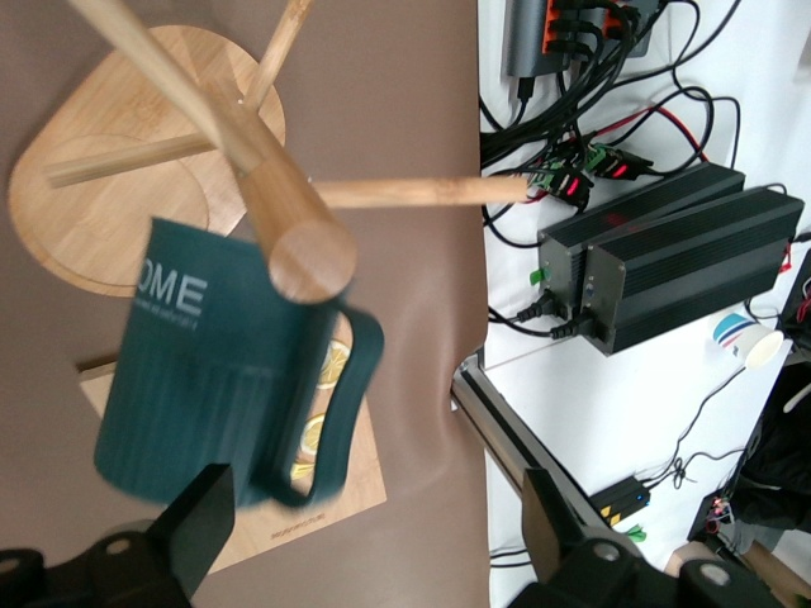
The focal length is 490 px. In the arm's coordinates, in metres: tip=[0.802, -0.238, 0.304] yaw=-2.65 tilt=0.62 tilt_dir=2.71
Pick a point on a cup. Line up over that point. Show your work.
Cup: pixel (221, 360)
Going straight down, the gripper lands at: (353, 440)
Gap right in the image ≈ -0.038 m
Gap up in the image ≈ 0.044 m
Image right, in the arm's axes = (cos(yaw), sin(yaw)) = (cos(-2.65), sin(-2.65)) = (-0.882, -0.472)
Image up, in the arm's axes = (-sin(yaw), cos(yaw)) = (0.472, -0.882)
Move = gap right × image right + gap up × image up = -0.038 × (-0.882, -0.472) + 0.044 × (0.472, -0.882) = (0.054, -0.021) m
Target = tip + move = (0.802, -0.238) + (0.054, -0.021) = (0.856, -0.259) m
Distance to move = √(0.054² + (-0.021)²) = 0.058 m
Lined up to begin with (within 0.02 m)? 0.058 ≥ 0.02, so no
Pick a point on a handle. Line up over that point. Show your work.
Handle: pixel (368, 335)
Going straight down, the gripper lands at: (353, 440)
Gap right in the image ≈ 0.013 m
Gap up in the image ≈ 0.036 m
Image right, in the arm's axes = (cos(yaw), sin(yaw)) = (cos(-2.65), sin(-2.65)) = (-0.882, -0.472)
Image up, in the arm's axes = (-sin(yaw), cos(yaw)) = (0.472, -0.882)
Move = gap right × image right + gap up × image up = 0.013 × (-0.882, -0.472) + 0.036 × (0.472, -0.882) = (0.006, -0.038) m
Target = tip + move = (0.802, -0.238) + (0.006, -0.038) = (0.808, -0.276) m
Distance to move = √(0.006² + (-0.038)²) = 0.038 m
Lined up to begin with (within 0.02 m)? 0.038 ≥ 0.02, so no
